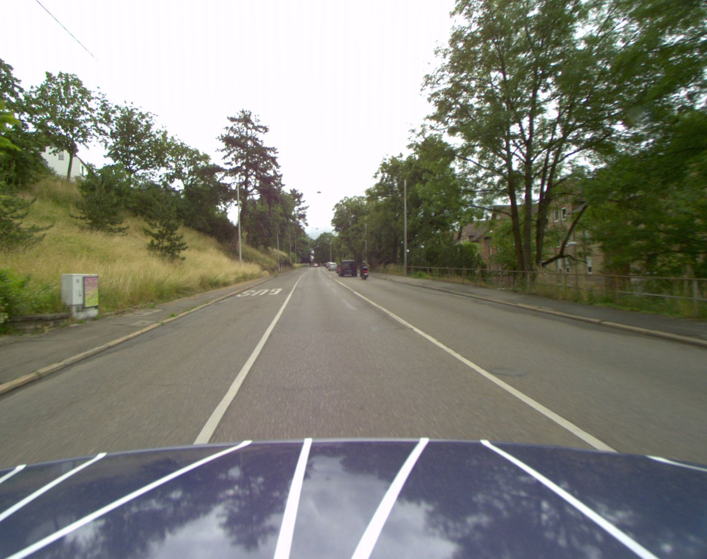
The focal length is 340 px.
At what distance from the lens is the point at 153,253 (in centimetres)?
1909

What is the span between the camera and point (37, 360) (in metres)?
5.80

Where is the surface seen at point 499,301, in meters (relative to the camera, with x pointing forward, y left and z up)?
(13.20, -5.12, -0.74)

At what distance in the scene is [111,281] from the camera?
10.9m

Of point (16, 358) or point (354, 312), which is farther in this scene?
point (354, 312)

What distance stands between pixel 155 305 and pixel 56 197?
85.0 ft

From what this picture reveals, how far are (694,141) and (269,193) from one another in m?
36.0

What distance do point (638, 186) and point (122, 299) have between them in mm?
16269

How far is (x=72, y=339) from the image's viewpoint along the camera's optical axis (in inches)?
290

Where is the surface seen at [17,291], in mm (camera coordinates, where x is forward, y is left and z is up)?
(7037, 7807, -281)

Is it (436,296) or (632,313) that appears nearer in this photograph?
(632,313)

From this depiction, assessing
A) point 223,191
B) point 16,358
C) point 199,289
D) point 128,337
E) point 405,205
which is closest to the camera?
point 16,358

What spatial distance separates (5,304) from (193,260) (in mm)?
18764

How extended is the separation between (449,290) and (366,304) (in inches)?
266

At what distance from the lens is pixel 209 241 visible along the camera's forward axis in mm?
39518

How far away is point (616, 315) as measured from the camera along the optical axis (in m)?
9.94

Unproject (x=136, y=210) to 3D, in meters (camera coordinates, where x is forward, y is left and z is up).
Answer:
(34.14, 23.49, 7.47)

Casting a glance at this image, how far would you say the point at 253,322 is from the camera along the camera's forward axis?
384 inches

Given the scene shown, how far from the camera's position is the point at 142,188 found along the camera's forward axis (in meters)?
31.5

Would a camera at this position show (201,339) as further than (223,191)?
No

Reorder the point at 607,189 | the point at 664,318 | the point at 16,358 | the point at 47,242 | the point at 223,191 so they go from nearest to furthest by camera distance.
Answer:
the point at 16,358 → the point at 664,318 → the point at 607,189 → the point at 47,242 → the point at 223,191

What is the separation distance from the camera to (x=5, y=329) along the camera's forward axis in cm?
719

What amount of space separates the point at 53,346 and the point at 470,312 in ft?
34.9
